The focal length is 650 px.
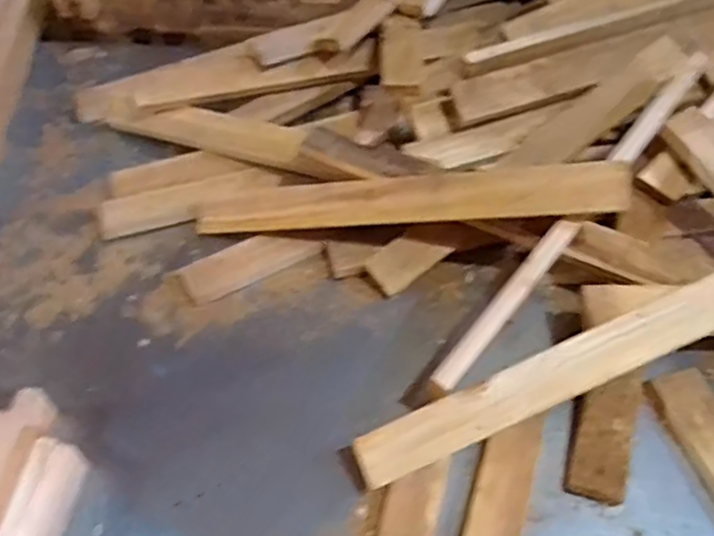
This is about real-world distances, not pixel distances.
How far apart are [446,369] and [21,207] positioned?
607mm

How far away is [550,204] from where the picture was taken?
2.190ft

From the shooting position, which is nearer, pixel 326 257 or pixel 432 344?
pixel 432 344

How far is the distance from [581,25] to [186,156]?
1.809ft

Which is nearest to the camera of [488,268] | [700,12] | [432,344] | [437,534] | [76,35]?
[437,534]

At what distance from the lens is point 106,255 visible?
800mm

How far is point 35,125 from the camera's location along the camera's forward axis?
3.150ft

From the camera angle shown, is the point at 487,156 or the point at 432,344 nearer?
the point at 432,344

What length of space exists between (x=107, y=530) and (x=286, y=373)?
8.94 inches

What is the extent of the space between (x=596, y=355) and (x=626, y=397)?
72mm

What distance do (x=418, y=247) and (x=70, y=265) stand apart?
1.400 feet

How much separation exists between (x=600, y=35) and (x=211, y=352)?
63.5 centimetres

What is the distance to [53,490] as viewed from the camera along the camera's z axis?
23.08 inches

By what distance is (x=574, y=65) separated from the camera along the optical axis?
828mm

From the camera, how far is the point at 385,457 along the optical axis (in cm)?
59.6

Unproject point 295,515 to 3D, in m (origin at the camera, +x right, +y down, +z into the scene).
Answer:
(-0.058, 0.232, 0.598)

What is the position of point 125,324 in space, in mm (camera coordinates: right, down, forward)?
(-266, 65, 742)

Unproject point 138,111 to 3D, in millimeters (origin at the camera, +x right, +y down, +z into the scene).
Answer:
(-302, -216, 905)

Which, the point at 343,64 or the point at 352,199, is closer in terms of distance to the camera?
the point at 352,199

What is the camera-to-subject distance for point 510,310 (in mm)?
630

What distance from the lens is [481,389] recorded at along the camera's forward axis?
0.611m

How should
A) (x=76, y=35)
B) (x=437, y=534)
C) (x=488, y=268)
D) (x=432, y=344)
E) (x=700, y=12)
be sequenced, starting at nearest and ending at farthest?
(x=437, y=534) → (x=432, y=344) → (x=488, y=268) → (x=700, y=12) → (x=76, y=35)

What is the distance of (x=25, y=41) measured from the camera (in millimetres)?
1036
